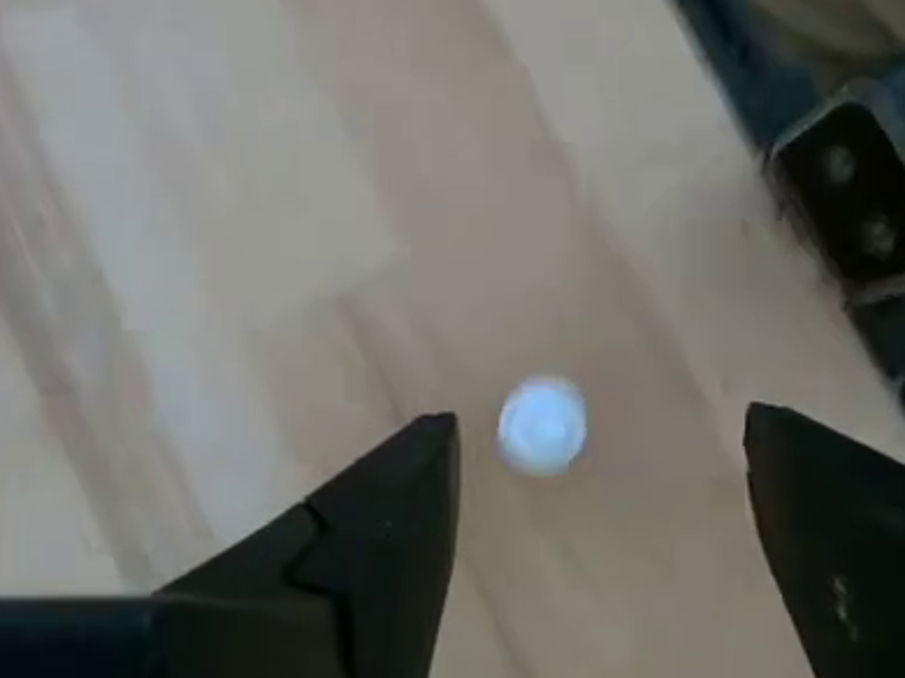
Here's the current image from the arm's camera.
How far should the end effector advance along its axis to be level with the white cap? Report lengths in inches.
1.0 inches
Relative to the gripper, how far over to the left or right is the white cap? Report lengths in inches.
left by 0.3 inches
